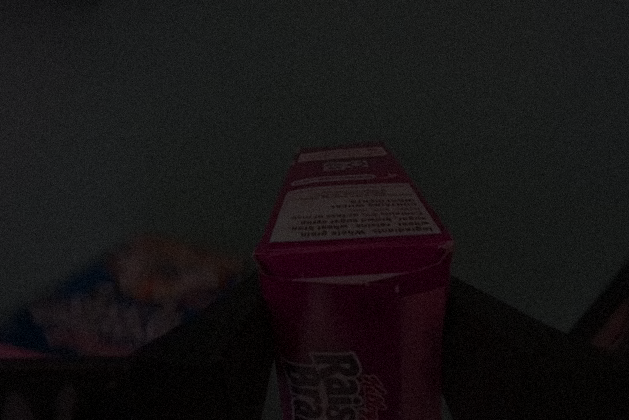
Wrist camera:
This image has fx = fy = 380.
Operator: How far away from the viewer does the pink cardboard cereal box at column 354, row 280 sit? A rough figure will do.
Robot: 77 millimeters.
